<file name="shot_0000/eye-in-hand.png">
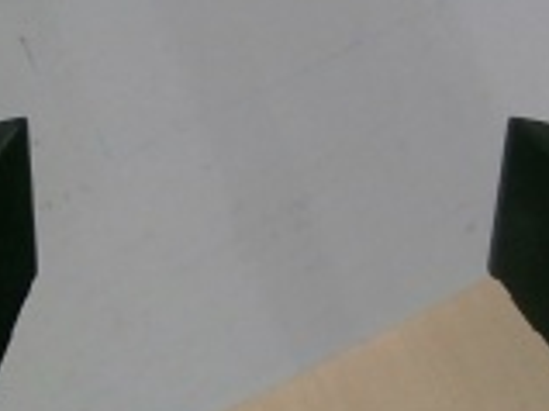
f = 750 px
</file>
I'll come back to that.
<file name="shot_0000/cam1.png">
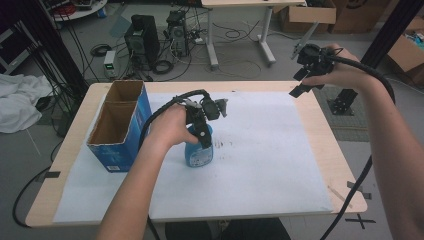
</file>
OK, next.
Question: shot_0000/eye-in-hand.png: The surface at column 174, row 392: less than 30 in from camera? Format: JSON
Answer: {"result": true}

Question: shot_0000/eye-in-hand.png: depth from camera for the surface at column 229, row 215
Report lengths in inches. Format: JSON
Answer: {"result_in": 13.4}

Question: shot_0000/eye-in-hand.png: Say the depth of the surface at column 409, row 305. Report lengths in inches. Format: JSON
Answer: {"result_in": 14.4}

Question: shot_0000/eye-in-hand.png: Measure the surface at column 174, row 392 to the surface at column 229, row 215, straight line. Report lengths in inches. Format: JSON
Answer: {"result_in": 3.2}

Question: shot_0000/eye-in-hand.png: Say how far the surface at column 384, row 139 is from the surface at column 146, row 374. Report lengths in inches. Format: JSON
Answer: {"result_in": 6.0}

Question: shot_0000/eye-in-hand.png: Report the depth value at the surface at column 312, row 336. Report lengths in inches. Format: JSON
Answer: {"result_in": 14.0}

